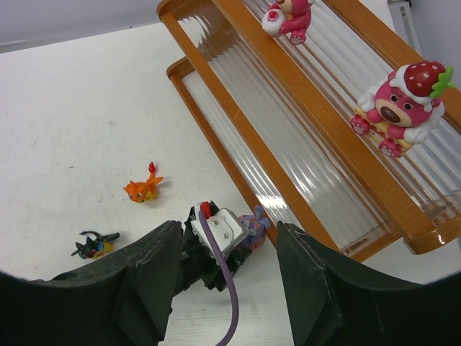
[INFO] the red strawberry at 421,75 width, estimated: 0.7 inches.
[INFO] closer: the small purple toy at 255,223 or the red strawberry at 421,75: The red strawberry.
